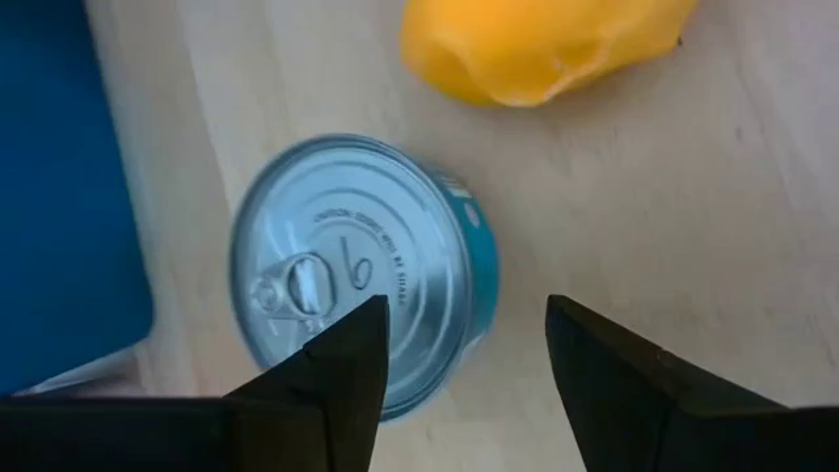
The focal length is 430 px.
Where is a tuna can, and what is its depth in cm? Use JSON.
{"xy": [359, 227], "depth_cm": 12.3}
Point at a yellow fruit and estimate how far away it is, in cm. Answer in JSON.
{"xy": [502, 51], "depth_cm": 9.9}
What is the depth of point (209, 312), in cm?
19.8
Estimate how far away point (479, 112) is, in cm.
14.4
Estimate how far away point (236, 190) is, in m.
0.19
